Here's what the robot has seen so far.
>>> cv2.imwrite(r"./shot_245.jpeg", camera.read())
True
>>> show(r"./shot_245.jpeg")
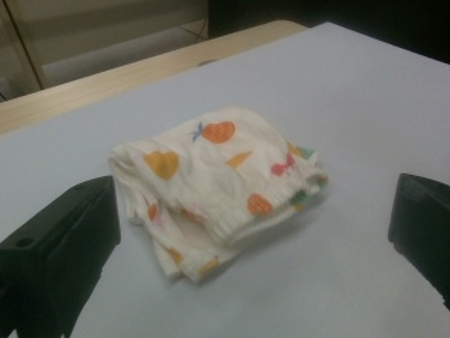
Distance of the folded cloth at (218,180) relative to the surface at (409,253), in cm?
14.8 centimeters

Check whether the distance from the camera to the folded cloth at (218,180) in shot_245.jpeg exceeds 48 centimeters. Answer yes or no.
No

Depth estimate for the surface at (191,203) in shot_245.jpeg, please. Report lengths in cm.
20.7 centimeters

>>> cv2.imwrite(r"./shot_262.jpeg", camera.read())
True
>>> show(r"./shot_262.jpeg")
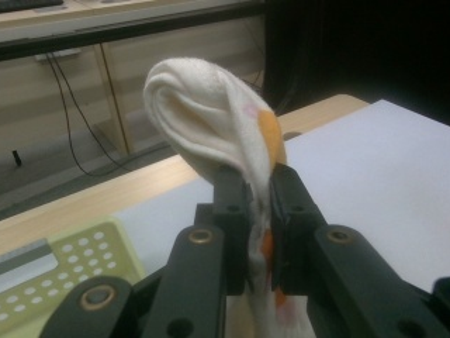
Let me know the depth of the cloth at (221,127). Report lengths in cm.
10.7 centimeters

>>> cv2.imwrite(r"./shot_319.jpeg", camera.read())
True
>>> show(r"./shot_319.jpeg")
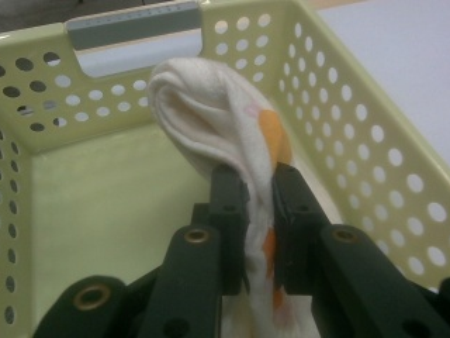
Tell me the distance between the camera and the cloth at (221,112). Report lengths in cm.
11.2 centimeters

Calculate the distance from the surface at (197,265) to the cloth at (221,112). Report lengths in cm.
6.4 centimeters

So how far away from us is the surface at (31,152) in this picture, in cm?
21.6 centimeters

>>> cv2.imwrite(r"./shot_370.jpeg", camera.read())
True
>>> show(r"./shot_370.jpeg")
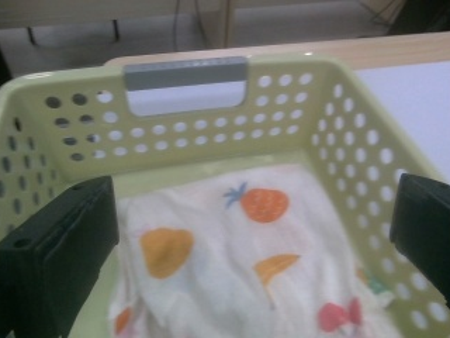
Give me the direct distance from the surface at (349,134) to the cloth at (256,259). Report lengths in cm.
10.2 centimeters

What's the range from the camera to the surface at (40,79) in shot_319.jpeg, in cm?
18.2 centimeters

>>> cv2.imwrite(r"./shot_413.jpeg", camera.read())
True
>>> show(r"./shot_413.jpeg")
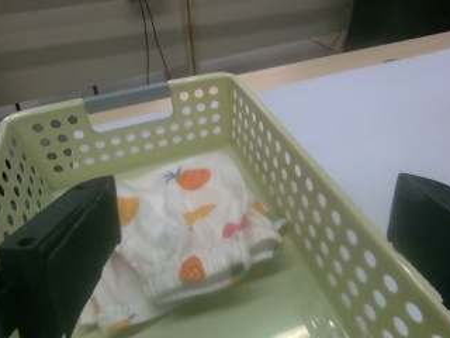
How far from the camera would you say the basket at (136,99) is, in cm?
28.5 centimeters

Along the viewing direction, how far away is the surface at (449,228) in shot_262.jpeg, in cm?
39.2 centimeters

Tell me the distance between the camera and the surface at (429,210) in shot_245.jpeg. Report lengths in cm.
7.8 centimeters

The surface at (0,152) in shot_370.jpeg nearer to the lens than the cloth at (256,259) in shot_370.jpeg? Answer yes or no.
Yes

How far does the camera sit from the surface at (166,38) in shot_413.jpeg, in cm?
135.8 centimeters

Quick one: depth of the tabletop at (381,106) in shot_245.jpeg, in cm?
35.3 centimeters

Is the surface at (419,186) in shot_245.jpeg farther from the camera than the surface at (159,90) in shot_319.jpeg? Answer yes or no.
No

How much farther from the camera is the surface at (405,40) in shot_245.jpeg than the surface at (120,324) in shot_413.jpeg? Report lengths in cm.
47.1 centimeters

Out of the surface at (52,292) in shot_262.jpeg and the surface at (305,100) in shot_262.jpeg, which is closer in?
The surface at (52,292) in shot_262.jpeg

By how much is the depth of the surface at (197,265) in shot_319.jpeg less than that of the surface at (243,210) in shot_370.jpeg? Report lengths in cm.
13.4 centimeters

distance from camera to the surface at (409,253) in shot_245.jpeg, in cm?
8.6 centimeters

